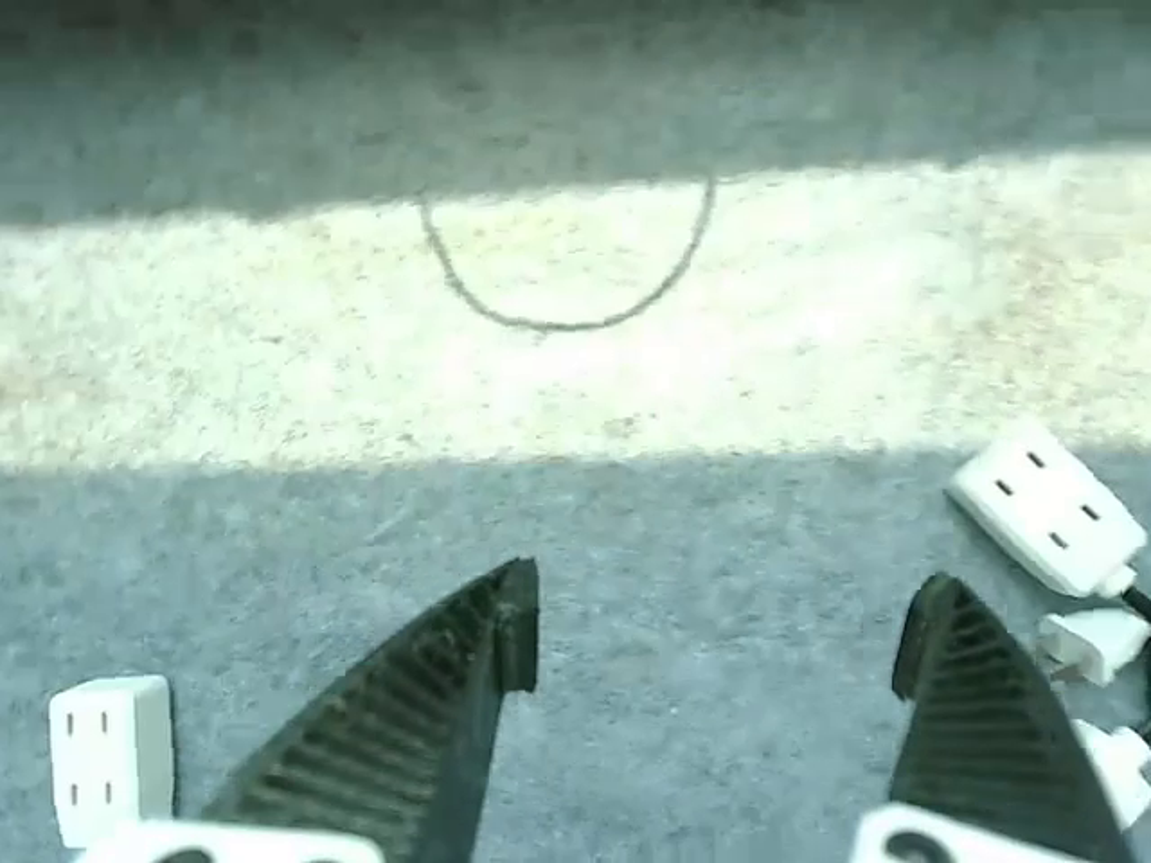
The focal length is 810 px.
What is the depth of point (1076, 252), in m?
0.246
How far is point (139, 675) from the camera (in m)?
0.267
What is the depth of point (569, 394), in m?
0.256
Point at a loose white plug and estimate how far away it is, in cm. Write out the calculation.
Position in the image: (1094, 639)
Endpoints: (1095, 610), (1095, 684)
Size in the image = 684 - 610 = 74 px
Physical size ≈ 2.1 cm
Depth = focal length · physical size / size in the image = 810 · 2.1 / 74 = 23.0 cm
